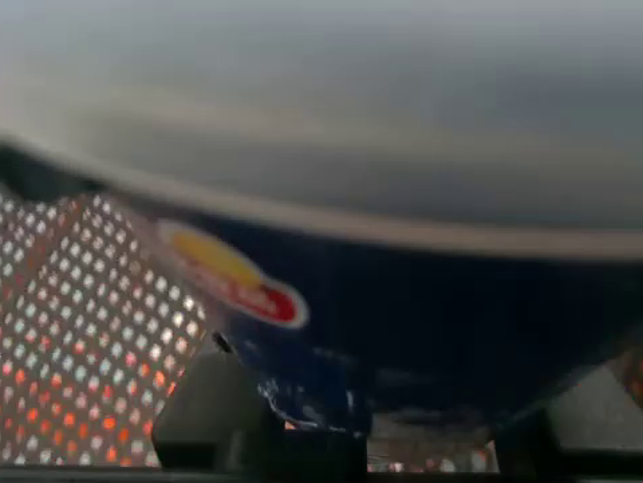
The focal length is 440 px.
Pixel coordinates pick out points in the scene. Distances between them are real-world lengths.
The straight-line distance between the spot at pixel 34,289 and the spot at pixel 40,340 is 0.033 m.
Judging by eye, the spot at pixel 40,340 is 0.289 m from the camera.
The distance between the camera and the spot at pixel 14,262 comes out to 0.302 m.
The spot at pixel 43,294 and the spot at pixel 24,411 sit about 0.072 m from each other.
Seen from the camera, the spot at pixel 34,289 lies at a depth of 0.295 m.
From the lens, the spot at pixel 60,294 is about 0.291 m away.
